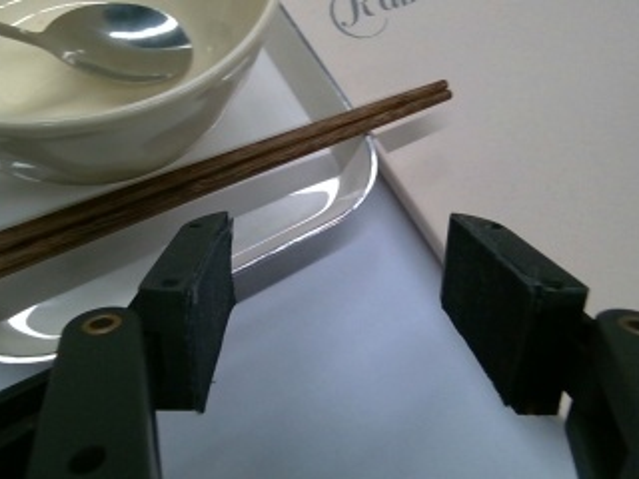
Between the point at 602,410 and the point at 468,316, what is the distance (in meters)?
0.03

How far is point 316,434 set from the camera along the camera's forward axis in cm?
14.2

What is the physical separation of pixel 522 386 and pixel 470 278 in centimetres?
2.4

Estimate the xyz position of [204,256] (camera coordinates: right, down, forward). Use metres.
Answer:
(-0.022, 0.003, 0.082)

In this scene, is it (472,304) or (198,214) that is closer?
(472,304)

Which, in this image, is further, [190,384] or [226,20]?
[226,20]

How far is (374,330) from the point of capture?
160 mm

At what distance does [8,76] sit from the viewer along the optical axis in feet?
0.49

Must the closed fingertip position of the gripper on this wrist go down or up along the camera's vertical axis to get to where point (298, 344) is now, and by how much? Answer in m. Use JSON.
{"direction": "down", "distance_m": 0.035}

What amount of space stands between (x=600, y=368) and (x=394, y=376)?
9.5 cm

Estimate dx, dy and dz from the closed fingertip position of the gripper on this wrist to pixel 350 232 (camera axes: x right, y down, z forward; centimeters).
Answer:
(0.8, -0.5, 6.0)

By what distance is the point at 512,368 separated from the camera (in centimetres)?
7.9

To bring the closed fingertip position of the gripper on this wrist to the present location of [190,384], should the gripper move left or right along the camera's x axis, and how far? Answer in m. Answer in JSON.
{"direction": "left", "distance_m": 0.026}

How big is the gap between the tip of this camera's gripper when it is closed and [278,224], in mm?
54

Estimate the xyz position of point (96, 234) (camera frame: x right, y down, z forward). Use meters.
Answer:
(-0.068, -0.001, 0.128)

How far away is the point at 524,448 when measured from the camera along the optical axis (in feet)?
0.52

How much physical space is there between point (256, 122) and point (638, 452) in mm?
156

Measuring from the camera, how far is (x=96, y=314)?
69 millimetres

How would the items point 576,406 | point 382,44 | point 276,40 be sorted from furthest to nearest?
point 382,44
point 276,40
point 576,406

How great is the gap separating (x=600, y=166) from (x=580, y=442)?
189 millimetres

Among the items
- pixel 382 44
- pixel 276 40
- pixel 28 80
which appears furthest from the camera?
pixel 382 44

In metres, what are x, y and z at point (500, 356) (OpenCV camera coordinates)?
(0.034, 0.022, 0.083)

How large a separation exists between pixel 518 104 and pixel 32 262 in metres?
0.22

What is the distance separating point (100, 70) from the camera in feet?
0.50

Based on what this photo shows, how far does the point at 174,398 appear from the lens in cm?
7.3

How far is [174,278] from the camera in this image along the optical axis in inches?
2.92

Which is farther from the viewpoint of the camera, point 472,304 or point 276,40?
point 276,40
